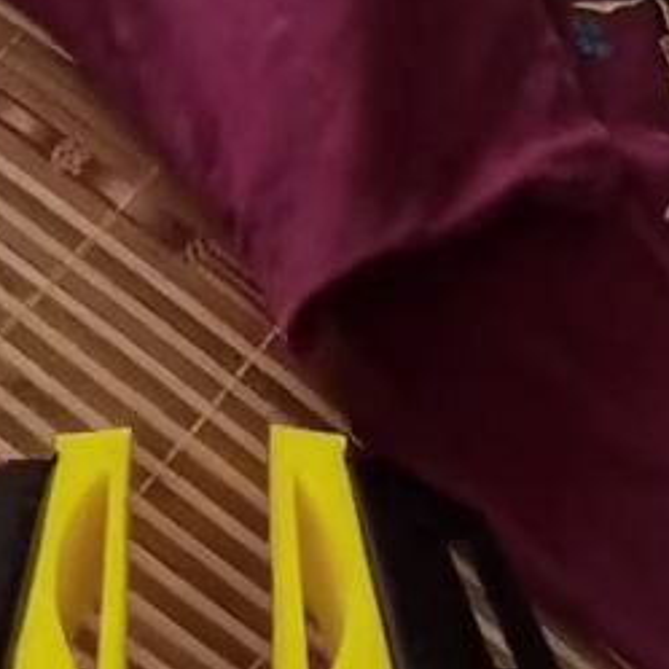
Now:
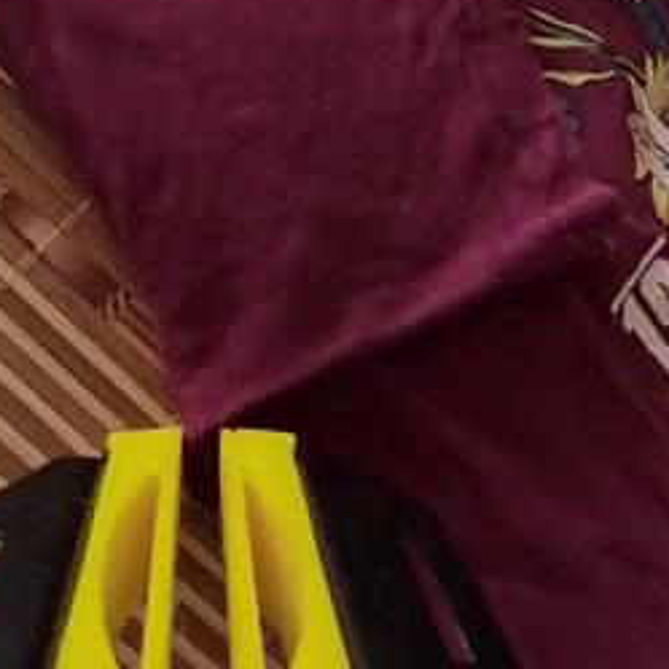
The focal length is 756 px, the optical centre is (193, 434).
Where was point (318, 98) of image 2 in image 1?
[359, 45]
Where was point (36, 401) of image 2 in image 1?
[124, 342]
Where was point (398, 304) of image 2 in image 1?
[453, 227]
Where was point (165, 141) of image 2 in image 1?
[222, 99]
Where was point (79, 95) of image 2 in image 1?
[140, 67]
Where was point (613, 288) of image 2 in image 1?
[666, 196]
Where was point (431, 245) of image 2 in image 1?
[479, 169]
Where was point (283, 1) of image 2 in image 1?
out of view
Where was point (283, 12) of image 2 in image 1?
out of view
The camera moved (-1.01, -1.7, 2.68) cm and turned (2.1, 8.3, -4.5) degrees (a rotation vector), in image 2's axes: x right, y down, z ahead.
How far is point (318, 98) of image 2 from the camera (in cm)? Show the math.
In image 1: (359, 45)
Lens distortion: too large to triangulate
Depth by eye ≈ 27.7 cm
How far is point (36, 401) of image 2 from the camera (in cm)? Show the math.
In image 1: (124, 342)
Lens distortion: small
Without the rotation = (124, 342) rotated by (-2.1, -8.3, 4.5) degrees = (18, 359)
Disparity in y = 359 − 401 = -42 px
Pixels from centre = 359 − 434 = -75 px
Depth = (focal length × move down − pixels from centre × move ahead) ÷ disparity = (756 × (-1.7) − (-75) × 2.68) ÷ (-42) = (-1285.2 − (-201)) ÷ (-42) = -1084.2 ÷ (-42) = 25.8 cm
